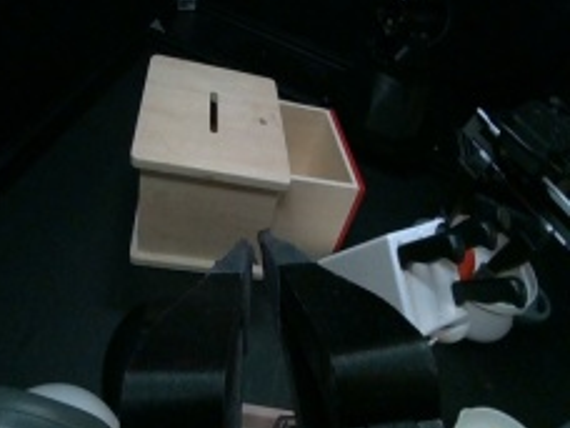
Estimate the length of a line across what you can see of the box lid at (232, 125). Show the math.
Real span ≈ 13.4 cm
Edges: (140, 110), (284, 134)
Span in the image = sqrt((284 - 140)^2 + (134 - 110)^2) = 146 px
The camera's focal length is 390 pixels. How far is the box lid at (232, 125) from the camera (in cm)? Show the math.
Depth = focal length * real span / span in the image = 390 * 13.4 / 146 = 35.8 cm
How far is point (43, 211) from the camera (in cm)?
42.0
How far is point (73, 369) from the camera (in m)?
0.33
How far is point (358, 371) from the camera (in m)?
0.07
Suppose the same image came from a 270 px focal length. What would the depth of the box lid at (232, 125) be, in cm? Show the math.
Depth = focal length * real span / span in the image = 270 * 13.4 / 146 = 24.8 cm
